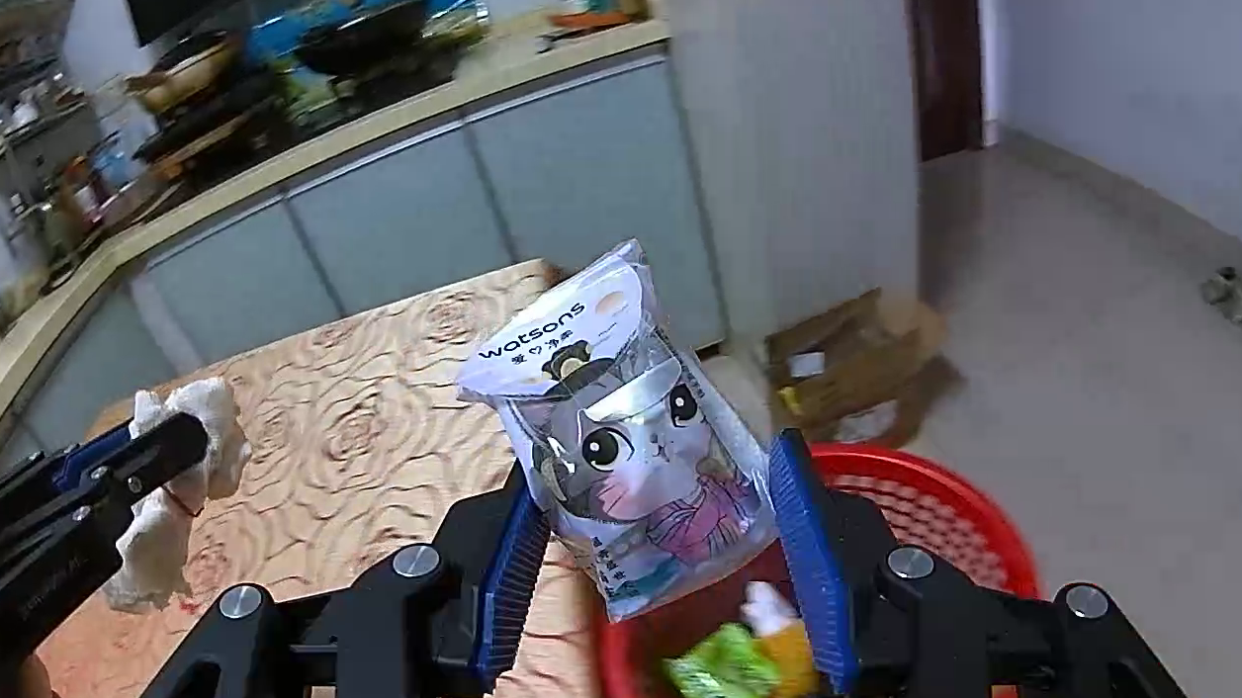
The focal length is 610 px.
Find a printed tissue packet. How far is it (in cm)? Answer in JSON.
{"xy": [645, 473], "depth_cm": 10.7}
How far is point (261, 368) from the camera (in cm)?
52.3
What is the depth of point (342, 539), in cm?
32.7
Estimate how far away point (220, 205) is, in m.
0.89
